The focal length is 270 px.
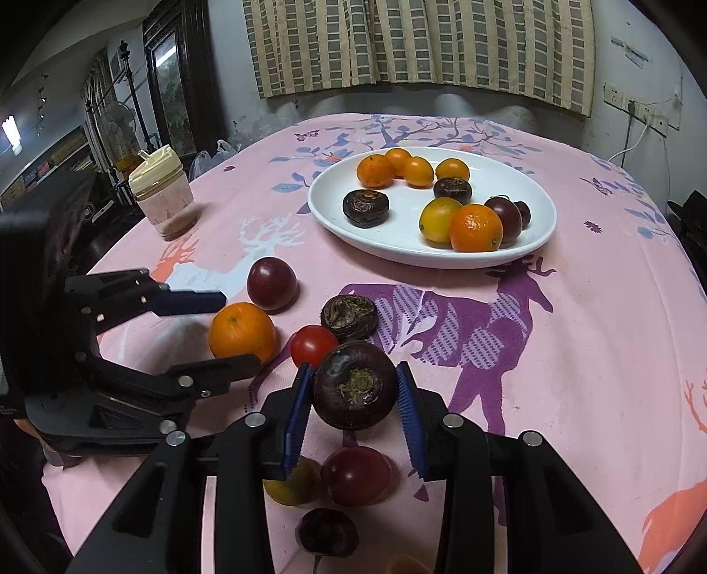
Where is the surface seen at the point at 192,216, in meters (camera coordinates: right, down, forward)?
(-0.232, -0.120, 0.326)

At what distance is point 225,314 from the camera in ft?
0.51

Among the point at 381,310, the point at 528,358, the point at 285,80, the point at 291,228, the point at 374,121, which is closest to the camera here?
the point at 528,358

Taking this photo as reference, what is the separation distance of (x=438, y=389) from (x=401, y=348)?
3.5cm

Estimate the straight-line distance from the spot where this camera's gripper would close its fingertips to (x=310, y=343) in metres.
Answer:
0.04

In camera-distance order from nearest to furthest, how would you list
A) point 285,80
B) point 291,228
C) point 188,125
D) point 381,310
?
point 381,310 → point 291,228 → point 285,80 → point 188,125

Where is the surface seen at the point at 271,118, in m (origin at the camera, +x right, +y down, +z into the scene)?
(-0.407, -0.888, 1.069)

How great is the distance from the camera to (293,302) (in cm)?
20.4

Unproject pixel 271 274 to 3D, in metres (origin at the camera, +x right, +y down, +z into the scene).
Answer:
(-0.059, -0.018, 0.185)

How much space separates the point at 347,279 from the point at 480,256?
101 mm

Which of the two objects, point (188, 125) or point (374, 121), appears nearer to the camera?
point (374, 121)

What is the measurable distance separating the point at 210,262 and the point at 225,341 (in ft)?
0.48

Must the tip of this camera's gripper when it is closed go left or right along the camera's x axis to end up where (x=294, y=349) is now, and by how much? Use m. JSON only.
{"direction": "left", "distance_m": 0.036}

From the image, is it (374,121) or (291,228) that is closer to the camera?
(291,228)

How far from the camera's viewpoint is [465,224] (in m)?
0.17

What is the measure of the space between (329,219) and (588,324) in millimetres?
243

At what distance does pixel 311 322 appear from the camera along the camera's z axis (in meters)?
0.19

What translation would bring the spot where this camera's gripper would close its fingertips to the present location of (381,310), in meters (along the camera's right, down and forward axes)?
(0.017, -0.030, 0.060)

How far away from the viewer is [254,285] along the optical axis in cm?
18.6

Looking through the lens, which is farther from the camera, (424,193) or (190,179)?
(190,179)

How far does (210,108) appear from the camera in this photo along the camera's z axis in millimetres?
1106

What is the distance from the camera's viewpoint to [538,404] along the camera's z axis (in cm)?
12.4

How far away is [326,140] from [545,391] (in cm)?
54.4

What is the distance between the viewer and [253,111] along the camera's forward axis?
116.9cm

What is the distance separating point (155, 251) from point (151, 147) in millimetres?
2047

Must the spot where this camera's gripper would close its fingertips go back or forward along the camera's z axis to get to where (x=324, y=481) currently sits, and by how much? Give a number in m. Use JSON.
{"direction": "back", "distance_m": 0.026}

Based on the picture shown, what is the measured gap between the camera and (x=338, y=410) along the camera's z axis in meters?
0.10
